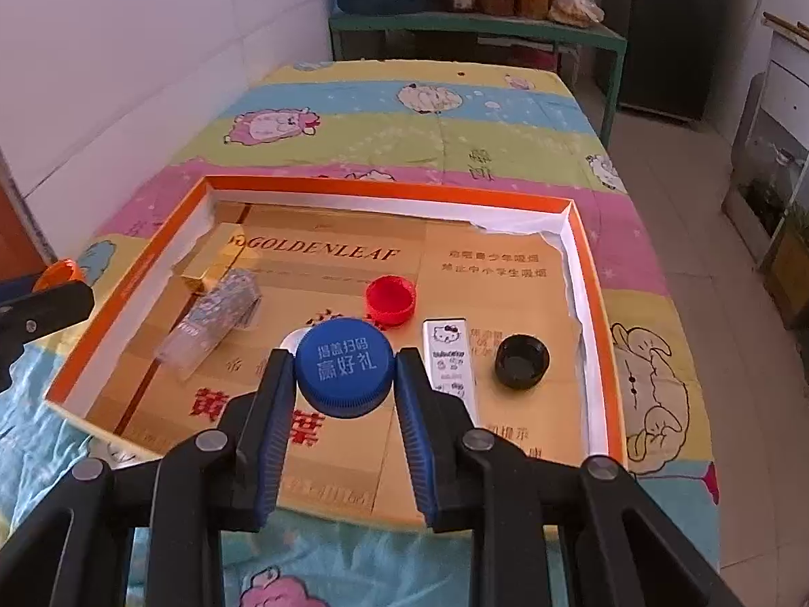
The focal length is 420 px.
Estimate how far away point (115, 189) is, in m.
0.386
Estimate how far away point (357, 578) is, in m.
0.142
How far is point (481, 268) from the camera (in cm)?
27.4
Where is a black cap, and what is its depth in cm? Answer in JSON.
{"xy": [519, 361], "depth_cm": 21.1}
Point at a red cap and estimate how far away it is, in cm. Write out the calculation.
Location: (390, 298)
Opposite edges: (389, 275), (392, 329)
Size in the image = sqrt((392 - 389)^2 + (329 - 275)^2) = 54 px
True size: about 3.3 cm
Distance from the camera = focal length * true size / size in the image = 420 * 3.3 / 54 = 25.7 cm
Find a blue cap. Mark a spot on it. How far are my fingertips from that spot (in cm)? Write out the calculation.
Where the fingertips would meet: at (350, 367), depth: about 12.9 cm
Blue cap: at (345, 366), depth: about 11.5 cm
Ahead = object depth - fingertip depth = 11.5 - 12.9 = -1.4 cm
Right of the fingertips: about -0.1 cm
Down from the fingertips: about -0.4 cm
Distance = sqrt(ahead^2 + right^2 + down^2) = sqrt((-1.4)^2 + (-0.1)^2 + (-0.4)^2) = 1.5 cm
